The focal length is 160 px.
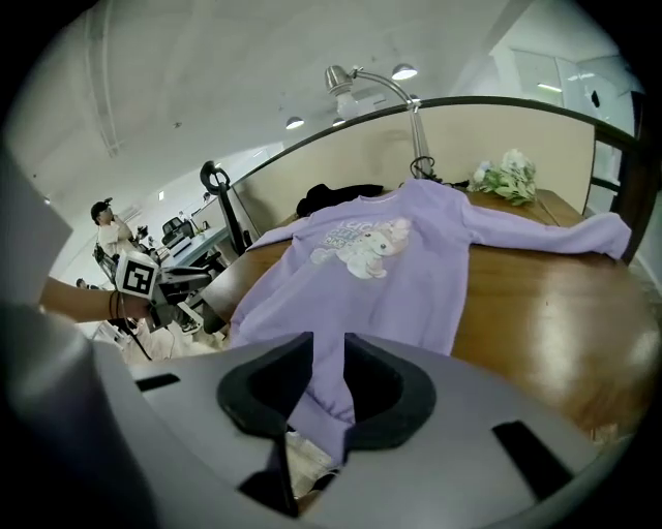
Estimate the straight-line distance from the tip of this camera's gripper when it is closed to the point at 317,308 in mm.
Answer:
78

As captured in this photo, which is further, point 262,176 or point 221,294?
point 262,176

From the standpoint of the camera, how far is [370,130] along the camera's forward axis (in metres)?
0.426

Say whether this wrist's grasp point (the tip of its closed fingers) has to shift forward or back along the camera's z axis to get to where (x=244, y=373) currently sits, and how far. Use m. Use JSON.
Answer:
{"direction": "back", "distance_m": 0.053}

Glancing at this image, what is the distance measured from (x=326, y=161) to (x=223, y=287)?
57.6 cm

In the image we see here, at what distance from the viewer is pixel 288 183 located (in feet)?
2.389

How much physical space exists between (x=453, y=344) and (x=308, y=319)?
6.12 inches

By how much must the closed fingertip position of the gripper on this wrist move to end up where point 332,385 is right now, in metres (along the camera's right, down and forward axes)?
(0.009, 0.064, 0.013)

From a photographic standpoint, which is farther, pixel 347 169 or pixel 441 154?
pixel 347 169

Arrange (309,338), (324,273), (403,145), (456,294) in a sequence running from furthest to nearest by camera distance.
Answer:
1. (403,145)
2. (324,273)
3. (456,294)
4. (309,338)

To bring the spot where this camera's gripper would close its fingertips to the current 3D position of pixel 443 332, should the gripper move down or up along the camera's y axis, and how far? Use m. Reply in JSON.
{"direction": "down", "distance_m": 0.021}

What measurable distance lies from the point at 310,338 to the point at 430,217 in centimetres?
30.2

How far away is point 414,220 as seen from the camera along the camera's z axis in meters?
0.294

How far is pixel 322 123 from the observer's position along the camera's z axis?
4.215 m

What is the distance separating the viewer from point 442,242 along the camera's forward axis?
214mm

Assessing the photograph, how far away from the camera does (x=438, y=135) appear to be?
338 mm

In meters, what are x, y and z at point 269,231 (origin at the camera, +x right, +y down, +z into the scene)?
(-0.221, -0.096, 0.541)

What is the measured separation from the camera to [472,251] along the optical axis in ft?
0.630

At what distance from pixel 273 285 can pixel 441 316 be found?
25.9 cm

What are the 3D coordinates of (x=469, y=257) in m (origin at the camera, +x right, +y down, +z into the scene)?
(0.204, -0.001, 0.185)

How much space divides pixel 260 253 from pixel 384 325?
0.409m

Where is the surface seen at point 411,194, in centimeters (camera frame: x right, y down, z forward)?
(19.2, -15.1, 33.1)

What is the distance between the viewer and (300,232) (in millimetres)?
411

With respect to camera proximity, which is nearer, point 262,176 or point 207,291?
point 207,291

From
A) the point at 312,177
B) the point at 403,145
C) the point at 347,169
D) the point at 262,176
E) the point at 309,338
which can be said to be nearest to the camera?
the point at 309,338

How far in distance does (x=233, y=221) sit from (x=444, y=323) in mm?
852

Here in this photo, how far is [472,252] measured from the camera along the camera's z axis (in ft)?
0.625
